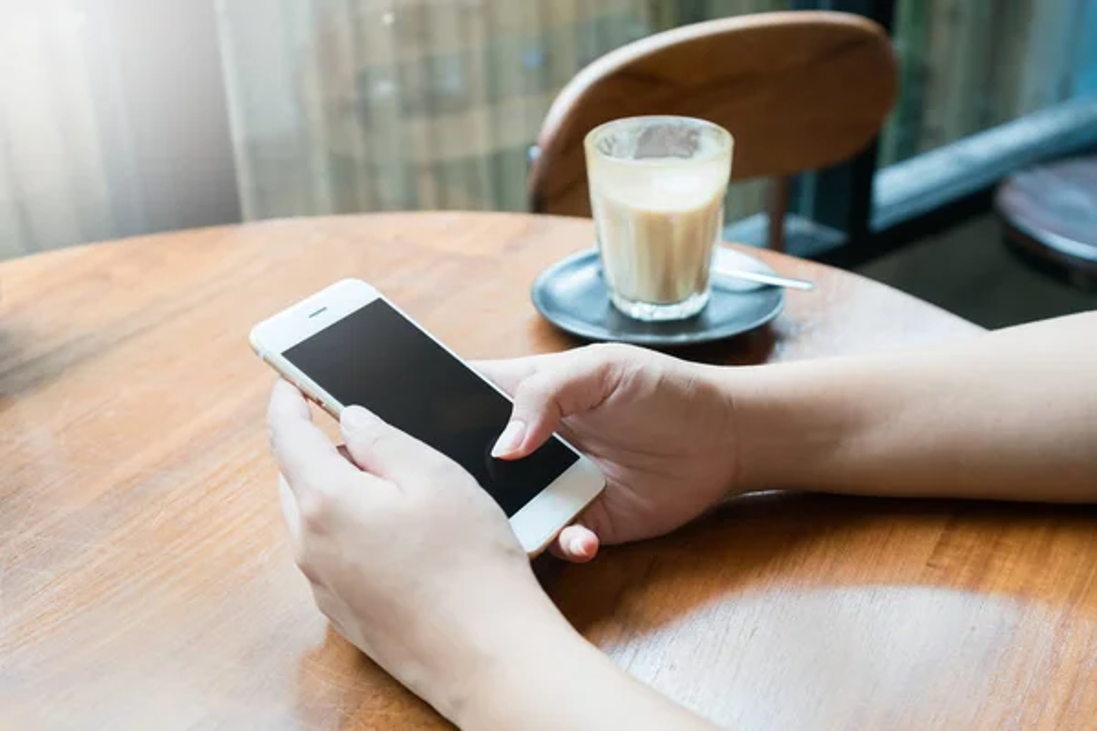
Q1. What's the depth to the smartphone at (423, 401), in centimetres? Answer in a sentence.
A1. The estimated depth of the smartphone at (423, 401) from the camera is 70.4 centimetres.

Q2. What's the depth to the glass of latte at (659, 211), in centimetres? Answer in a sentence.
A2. The estimated depth of the glass of latte at (659, 211) from the camera is 83.7 centimetres.

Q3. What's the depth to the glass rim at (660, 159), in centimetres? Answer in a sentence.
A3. The estimated depth of the glass rim at (660, 159) from the camera is 86.5 centimetres.

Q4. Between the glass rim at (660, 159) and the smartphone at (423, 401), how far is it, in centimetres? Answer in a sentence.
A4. In the real scene, the smartphone at (423, 401) and the glass rim at (660, 159) are separated by 22.2 centimetres, point to point.

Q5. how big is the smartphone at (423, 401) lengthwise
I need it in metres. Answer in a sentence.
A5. The longest side of the smartphone at (423, 401) is approximately 0.139 metres.

